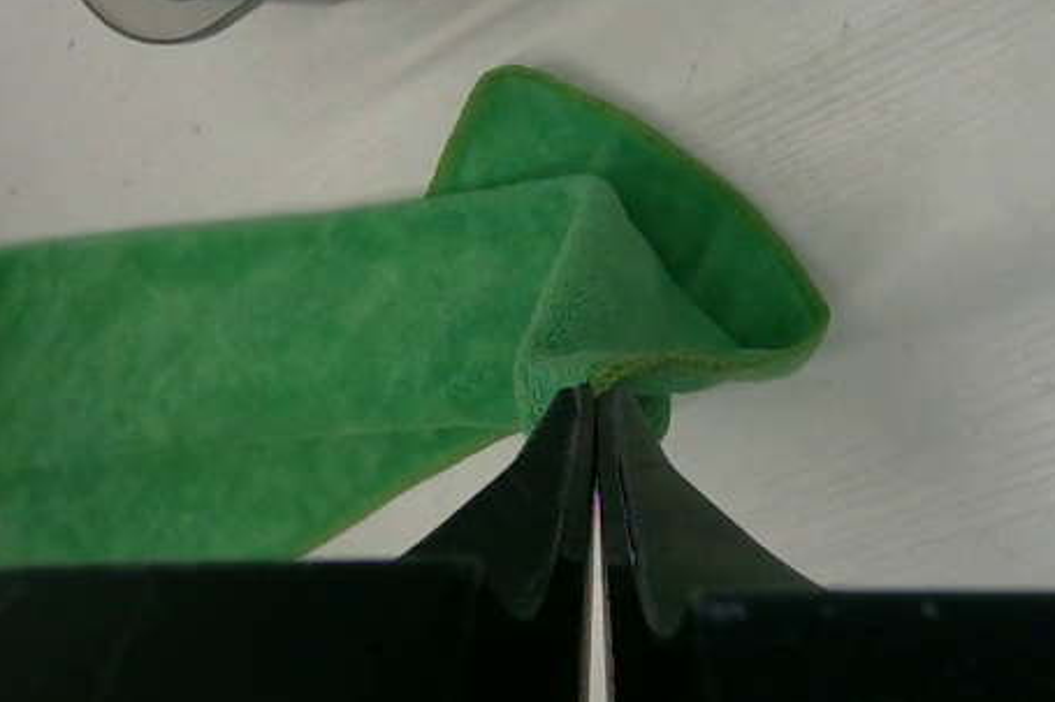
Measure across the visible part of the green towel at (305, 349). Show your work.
Real span ≈ 12.2 cm
Edges: (260, 220), (363, 515)
Span in pixels = √((363 - 260)² + (515 - 220)²) = 312 px
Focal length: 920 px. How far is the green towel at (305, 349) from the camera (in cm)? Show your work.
Depth = focal length × real span / span in pixels = 920 × 12.2 / 312 = 36.0 cm
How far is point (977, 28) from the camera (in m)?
0.267
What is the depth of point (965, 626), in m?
0.033
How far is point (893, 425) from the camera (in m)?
0.287
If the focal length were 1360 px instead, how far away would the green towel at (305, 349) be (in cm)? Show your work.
Depth = focal length × real span / span in pixels = 1360 × 12.2 / 312 = 53.2 cm
